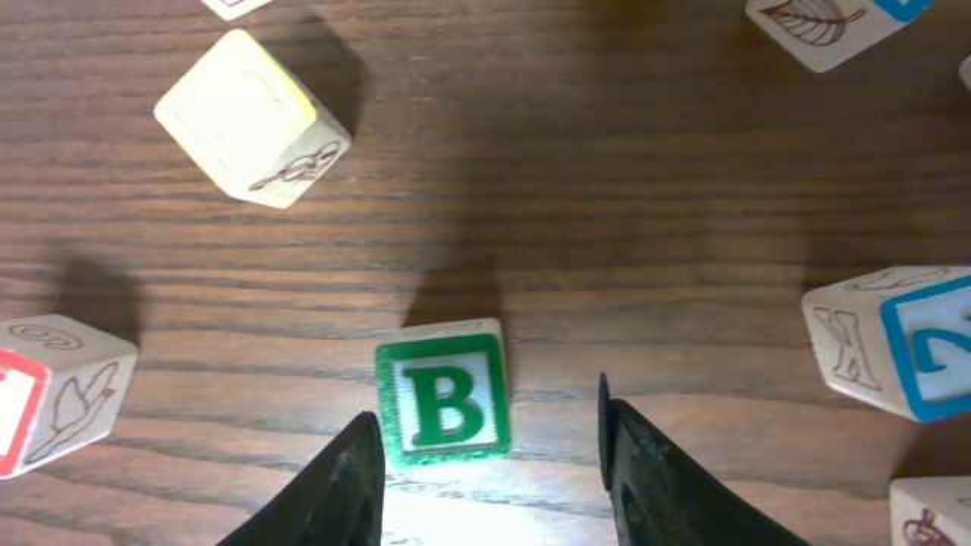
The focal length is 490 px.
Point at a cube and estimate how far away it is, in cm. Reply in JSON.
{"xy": [443, 401], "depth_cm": 11.5}
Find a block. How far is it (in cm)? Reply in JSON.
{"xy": [65, 363], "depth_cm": 12.6}
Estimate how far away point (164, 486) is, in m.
0.150
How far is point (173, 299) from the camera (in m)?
0.149
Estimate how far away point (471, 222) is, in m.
0.145
